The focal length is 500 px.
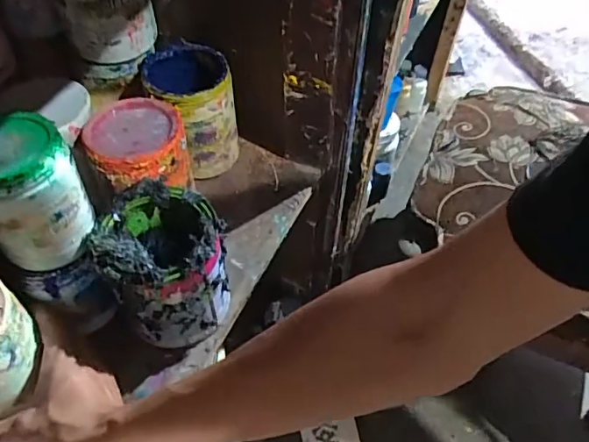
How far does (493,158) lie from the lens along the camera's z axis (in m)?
0.863

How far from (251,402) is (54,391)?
0.572 ft

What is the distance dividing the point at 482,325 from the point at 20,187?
327mm

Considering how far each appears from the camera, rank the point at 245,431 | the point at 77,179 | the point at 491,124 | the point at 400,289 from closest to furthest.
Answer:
1. the point at 400,289
2. the point at 245,431
3. the point at 77,179
4. the point at 491,124

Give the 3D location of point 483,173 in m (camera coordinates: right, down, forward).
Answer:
(0.315, -0.080, 0.838)

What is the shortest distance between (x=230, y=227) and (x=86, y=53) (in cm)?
25.6

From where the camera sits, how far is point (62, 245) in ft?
1.404

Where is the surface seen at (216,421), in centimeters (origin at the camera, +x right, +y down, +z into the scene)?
(-5.2, 13.3, 33.4)

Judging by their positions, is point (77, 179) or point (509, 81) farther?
point (509, 81)

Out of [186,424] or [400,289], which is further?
[186,424]

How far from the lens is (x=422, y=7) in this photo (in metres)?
1.076

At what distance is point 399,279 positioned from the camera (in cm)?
28.8

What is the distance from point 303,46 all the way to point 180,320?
1.024 feet

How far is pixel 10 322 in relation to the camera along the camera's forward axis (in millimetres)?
387

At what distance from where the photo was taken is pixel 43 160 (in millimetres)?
373

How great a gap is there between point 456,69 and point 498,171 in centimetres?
108.6

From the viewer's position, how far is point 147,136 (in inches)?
20.71

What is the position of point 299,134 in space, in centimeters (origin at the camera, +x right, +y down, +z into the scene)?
(0.6, -11.1, 64.4)

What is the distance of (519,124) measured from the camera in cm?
92.8

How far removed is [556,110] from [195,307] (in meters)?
0.818

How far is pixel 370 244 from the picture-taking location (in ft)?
4.029

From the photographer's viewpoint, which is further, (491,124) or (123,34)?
(491,124)

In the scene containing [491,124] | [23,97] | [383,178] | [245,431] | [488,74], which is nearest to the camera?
[245,431]
